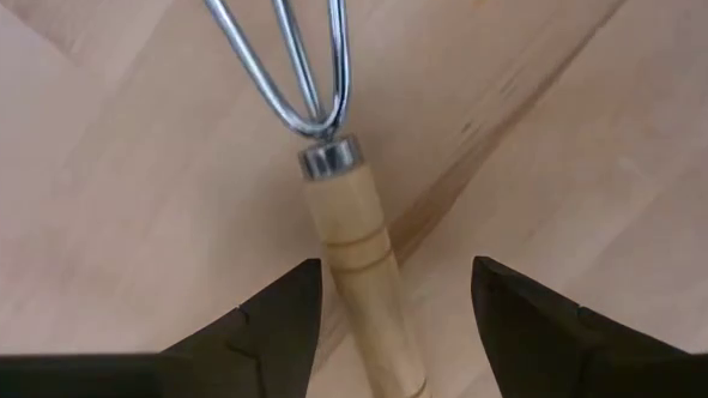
Prompt: Estimate depth: the point at <586, 180>. Measure in mm.
Response: 113 mm

Prompt: Estimate depth: the point at <640, 197>. Measure in mm.
Response: 114 mm

Prompt: Estimate depth: the point at <696, 207>. Measure in mm.
Response: 114 mm

Prompt: Estimate depth: the point at <447, 115>. Measure in mm.
Response: 110 mm

Prompt: Estimate depth: the point at <705, 186>. Measure in mm.
Response: 113 mm

Prompt: Estimate depth: the point at <290, 224>. Measure in mm.
Response: 116 mm

